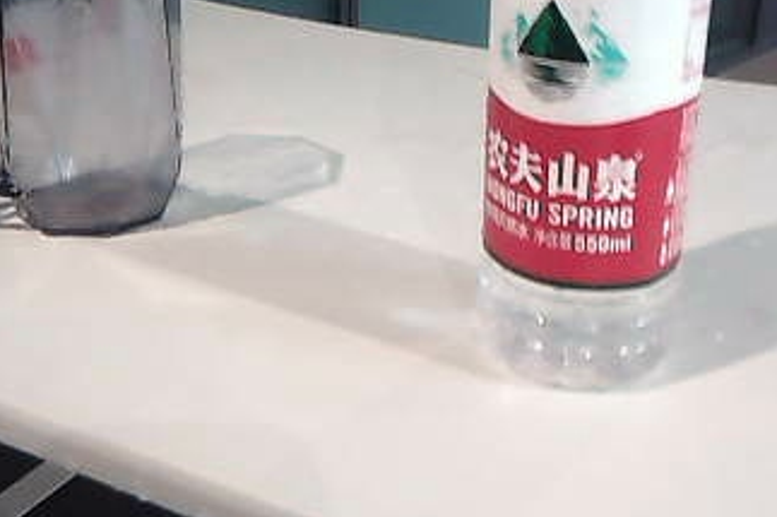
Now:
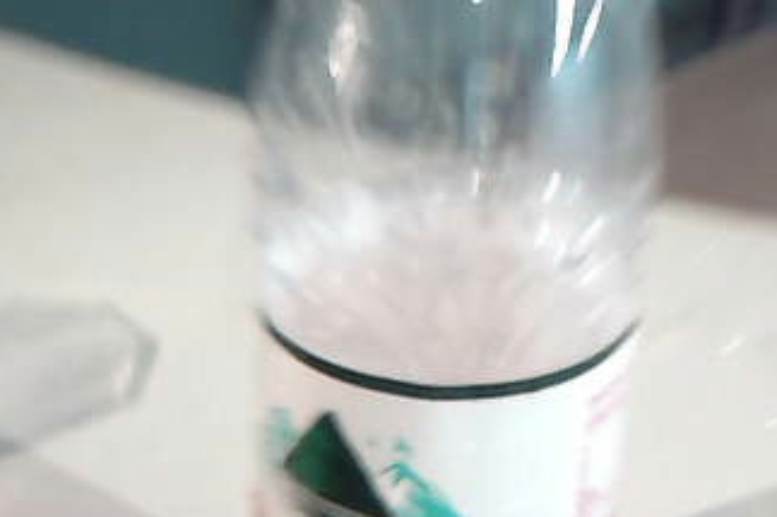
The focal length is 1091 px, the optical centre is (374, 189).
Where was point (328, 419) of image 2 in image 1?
[552, 3]
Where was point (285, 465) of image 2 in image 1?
[519, 49]
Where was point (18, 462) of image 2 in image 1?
[266, 209]
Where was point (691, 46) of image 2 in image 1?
[731, 54]
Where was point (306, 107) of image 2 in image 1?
out of view
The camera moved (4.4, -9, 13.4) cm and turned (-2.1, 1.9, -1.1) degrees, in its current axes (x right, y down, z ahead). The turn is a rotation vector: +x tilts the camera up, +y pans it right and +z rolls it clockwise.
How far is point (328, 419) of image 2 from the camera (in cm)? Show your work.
Match in image 1: (552, 3)
Lens distortion: small
Corrected for the turn = (552, 3) rotated by (2.1, -1.9, 1.1) degrees = (520, -34)
Disparity in y = -34 - 419 = -453 px
Pixels from centre = -34 - 189 = -223 px
Depth = (focal length × move down - pixels from centre × move ahead) / disparity = (1091 × (-9) - (-223) × 13.4) / (-453) = (-9819 - (-2988.2)) / (-453) = -6830.8 / (-453) = 15.1 cm
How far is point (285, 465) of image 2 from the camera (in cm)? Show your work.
Match in image 1: (519, 49)
Lens distortion: small
Corrected for the turn = (519, 49) rotated by (2.1, -1.9, 1.1) degrees = (486, 11)
Disparity in y = 11 - 465 = -454 px
Pixels from centre = 11 - 189 = -178 px
Depth = (focal length × move down - pixels from centre × move ahead) / disparity = (1091 × (-9) - (-178) × 13.4) / (-454) = (-9819 - (-2385.2)) / (-454) = -7433.8 / (-454) = 16.4 cm
